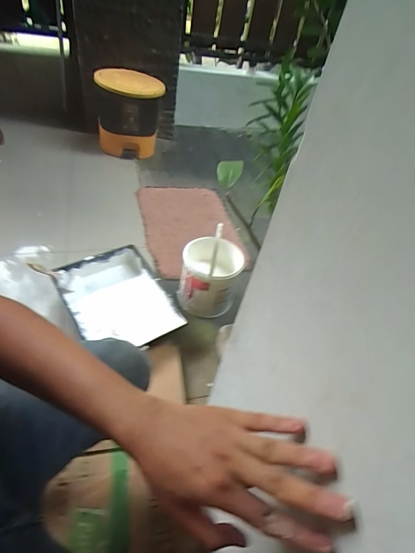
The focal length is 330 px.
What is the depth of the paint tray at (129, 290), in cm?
100.1
